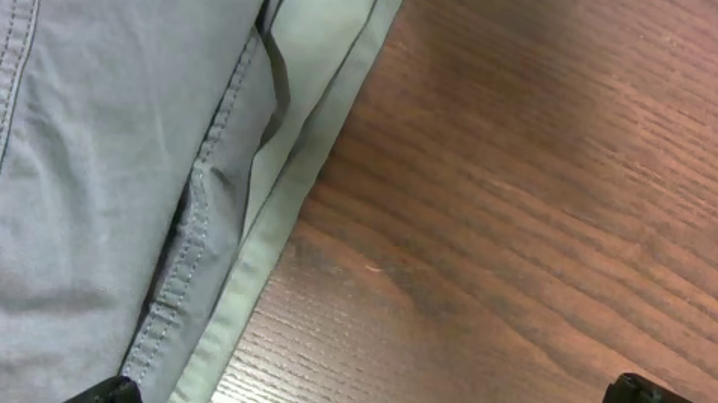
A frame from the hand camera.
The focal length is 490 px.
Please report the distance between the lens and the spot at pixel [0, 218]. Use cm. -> 19.0cm, roughly.
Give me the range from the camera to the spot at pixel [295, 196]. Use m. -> About 0.217m from the camera.
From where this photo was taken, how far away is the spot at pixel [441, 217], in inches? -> I'd estimate 8.9in.
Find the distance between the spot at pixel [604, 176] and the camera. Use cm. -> 23.2cm, roughly.
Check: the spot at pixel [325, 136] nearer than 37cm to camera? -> yes
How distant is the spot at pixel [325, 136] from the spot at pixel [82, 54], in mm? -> Roughly 100mm.
